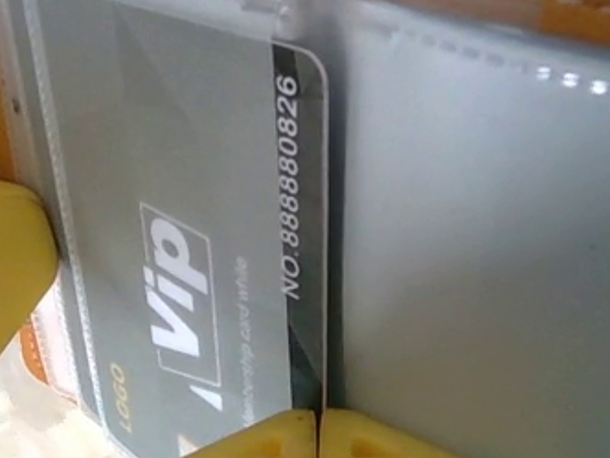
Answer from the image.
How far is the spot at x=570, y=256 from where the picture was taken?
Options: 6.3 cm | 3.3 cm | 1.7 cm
6.3 cm
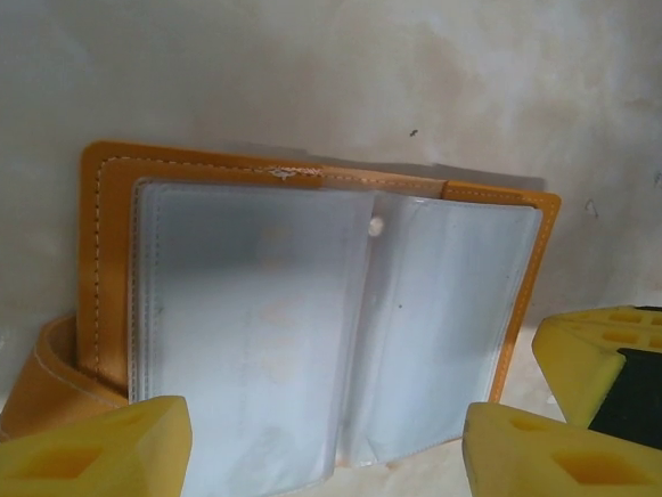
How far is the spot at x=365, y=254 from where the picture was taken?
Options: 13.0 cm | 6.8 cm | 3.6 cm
13.0 cm
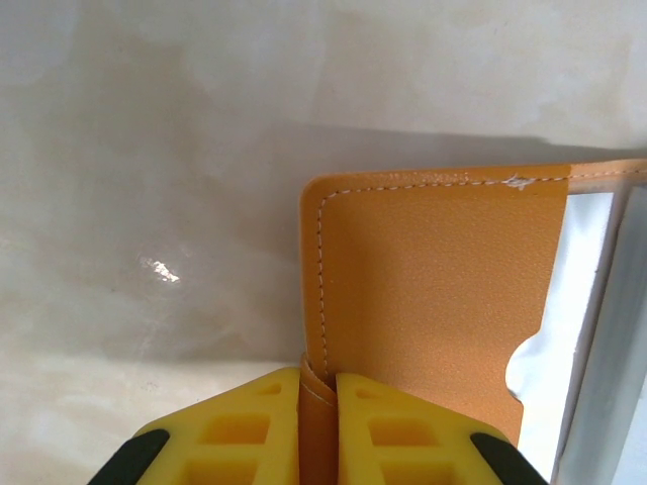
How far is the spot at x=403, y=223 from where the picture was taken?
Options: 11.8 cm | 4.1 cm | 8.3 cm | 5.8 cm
8.3 cm
